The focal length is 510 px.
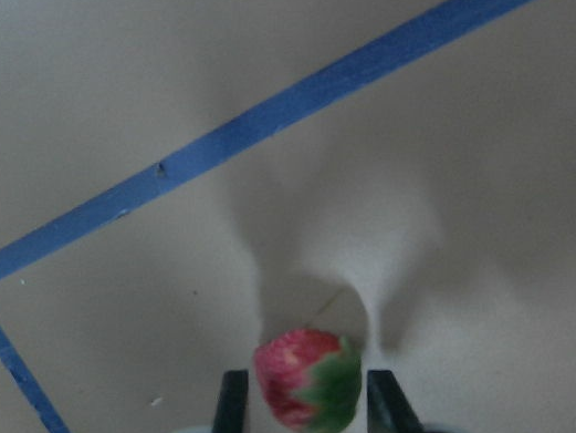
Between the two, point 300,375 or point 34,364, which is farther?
point 34,364

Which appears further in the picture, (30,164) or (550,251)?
(30,164)

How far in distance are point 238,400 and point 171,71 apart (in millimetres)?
96

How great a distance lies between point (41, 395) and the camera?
8.04 inches

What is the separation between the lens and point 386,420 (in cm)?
13.2

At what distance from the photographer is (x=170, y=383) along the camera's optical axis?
19.0 centimetres

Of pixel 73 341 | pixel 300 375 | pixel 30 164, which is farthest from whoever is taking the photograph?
pixel 73 341

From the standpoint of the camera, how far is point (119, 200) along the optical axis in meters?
0.17

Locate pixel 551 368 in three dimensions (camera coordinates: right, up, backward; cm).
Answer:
(8.1, -4.7, -16.1)

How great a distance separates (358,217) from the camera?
15.6 cm

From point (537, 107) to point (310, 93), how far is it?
0.06 metres

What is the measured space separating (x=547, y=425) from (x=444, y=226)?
0.08 meters

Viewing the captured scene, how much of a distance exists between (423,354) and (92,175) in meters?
0.12

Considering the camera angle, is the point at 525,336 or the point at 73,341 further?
the point at 73,341

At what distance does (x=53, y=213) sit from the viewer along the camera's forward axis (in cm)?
17.5

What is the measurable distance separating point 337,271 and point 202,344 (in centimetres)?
5.7

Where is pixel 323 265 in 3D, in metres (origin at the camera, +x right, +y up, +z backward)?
(0.011, -0.015, -0.163)

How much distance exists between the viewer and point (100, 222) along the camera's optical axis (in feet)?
0.57

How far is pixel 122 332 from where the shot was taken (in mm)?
186

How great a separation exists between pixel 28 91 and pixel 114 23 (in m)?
0.04

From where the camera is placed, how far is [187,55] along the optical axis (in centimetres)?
15.0

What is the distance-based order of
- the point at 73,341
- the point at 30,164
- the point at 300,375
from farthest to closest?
the point at 73,341 > the point at 30,164 > the point at 300,375

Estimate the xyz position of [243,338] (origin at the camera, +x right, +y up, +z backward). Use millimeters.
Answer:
(-15, -42, -178)
